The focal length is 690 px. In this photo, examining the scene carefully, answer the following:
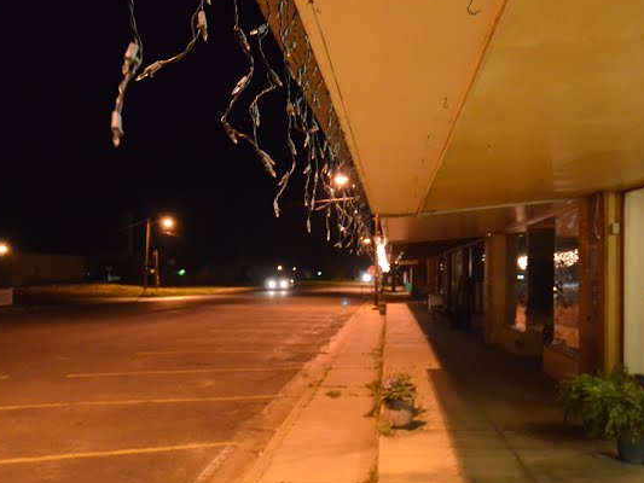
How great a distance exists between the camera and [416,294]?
59.1 m

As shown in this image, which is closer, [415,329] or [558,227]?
[558,227]

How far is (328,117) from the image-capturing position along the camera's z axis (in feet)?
17.6

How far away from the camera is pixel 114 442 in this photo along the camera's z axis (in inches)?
320

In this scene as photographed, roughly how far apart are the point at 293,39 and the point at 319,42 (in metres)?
0.25

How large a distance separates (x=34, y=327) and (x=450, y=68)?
2410 cm

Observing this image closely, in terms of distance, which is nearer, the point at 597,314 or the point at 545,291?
the point at 597,314

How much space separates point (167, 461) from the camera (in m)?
7.32

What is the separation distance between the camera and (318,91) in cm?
468

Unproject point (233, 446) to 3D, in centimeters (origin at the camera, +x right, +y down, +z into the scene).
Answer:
(-103, 240, 800)

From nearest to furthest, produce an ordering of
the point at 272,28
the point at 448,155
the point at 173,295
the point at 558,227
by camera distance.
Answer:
the point at 272,28 → the point at 448,155 → the point at 558,227 → the point at 173,295

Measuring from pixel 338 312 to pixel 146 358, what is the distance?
773 inches

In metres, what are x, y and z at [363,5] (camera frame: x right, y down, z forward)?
(0.17, -0.96, 2.87)

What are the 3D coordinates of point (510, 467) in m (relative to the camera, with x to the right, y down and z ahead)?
(1.74, 2.09, 6.17)

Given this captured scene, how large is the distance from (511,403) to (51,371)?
9.31 metres

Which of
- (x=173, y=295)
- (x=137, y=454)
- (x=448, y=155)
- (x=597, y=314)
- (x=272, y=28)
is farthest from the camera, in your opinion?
(x=173, y=295)

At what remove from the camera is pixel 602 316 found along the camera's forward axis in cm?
896

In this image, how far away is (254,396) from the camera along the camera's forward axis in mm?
11245

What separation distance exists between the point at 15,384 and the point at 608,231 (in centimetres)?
1018

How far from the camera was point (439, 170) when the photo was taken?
6704 millimetres

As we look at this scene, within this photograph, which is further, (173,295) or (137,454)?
(173,295)

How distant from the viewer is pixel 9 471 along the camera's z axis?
6975 mm

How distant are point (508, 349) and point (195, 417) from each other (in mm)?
8418
